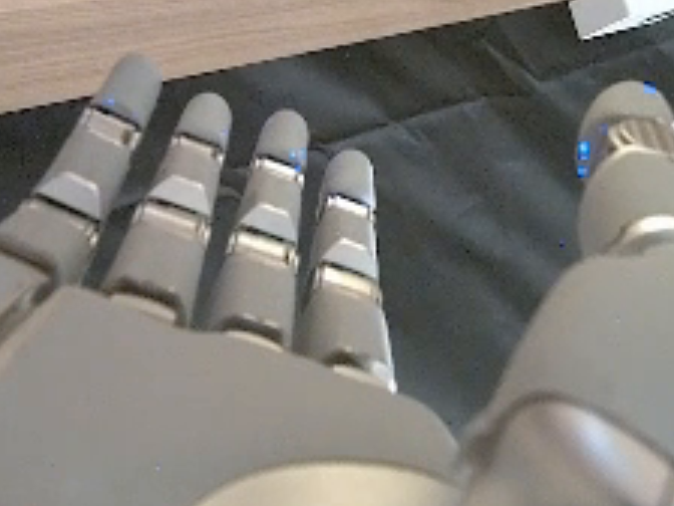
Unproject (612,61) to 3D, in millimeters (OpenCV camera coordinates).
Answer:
(326, -211, 783)

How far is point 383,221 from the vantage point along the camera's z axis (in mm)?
622

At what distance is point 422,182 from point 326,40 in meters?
0.167

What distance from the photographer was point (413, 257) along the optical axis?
2.069ft

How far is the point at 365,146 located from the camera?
0.628 meters

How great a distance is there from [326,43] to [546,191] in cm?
29.4

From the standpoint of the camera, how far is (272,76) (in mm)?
592

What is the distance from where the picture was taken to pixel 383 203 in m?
0.626

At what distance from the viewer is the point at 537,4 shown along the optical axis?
0.695m

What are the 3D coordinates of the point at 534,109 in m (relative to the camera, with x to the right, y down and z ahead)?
(0.215, -0.147, 0.725)

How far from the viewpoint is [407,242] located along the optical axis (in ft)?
2.067

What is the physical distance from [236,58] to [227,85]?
52mm

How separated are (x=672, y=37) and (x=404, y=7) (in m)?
0.457

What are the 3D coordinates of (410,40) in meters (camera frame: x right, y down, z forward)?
(0.076, -0.203, 0.670)

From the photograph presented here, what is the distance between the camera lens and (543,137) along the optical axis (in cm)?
72.5

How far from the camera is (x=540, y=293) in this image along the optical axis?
2.255 ft
